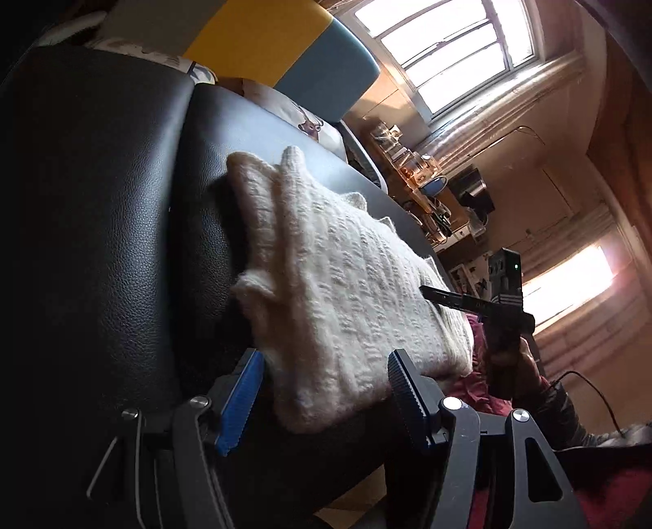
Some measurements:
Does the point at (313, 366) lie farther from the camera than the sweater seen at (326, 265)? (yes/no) No
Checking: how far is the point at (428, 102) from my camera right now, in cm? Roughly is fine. 131 cm
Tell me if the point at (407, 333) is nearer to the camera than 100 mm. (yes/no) No
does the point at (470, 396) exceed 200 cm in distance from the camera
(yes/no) No
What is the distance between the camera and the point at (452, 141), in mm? 1394 mm
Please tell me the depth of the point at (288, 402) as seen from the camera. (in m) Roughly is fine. 0.13 m
